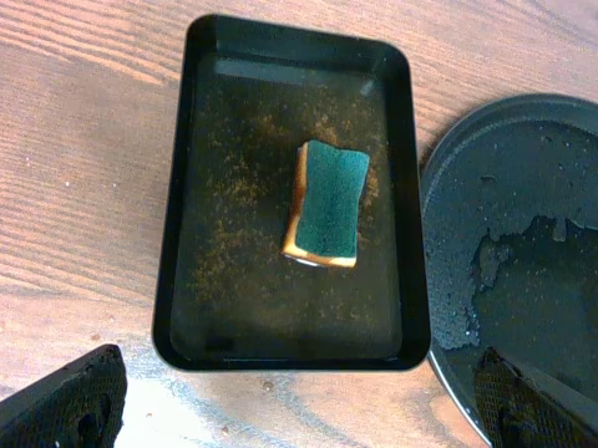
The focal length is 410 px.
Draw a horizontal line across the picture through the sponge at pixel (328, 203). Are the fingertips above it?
no
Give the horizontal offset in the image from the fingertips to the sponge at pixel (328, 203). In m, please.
0.020m to the right
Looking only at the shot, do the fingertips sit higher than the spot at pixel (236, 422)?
yes
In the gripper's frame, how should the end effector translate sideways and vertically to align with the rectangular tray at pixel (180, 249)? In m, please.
0.088m to the left, 0.074m down
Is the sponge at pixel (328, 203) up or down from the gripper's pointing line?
down
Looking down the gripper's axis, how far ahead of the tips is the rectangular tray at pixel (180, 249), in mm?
186mm
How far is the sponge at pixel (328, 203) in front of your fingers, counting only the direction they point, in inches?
8.1in
